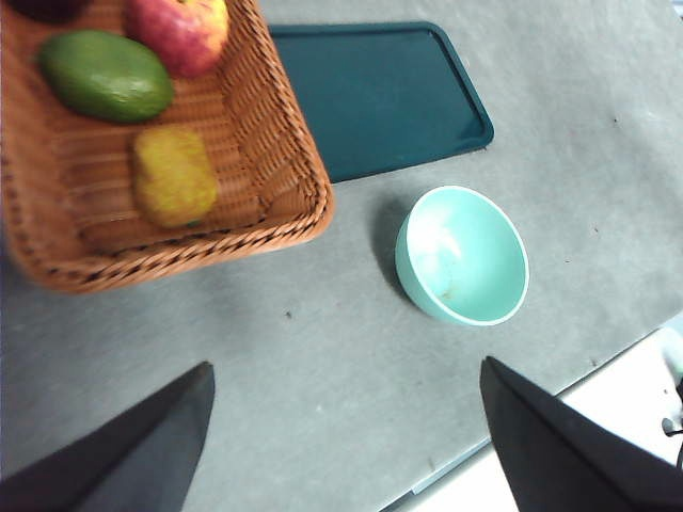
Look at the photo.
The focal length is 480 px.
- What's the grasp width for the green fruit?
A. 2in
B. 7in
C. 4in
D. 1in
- A. 2in
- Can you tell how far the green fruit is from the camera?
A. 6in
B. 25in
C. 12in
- C. 12in
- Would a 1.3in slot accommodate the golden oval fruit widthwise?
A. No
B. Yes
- A. No
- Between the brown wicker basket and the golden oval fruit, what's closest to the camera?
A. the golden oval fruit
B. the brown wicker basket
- A. the golden oval fruit
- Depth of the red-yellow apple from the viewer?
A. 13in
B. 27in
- A. 13in
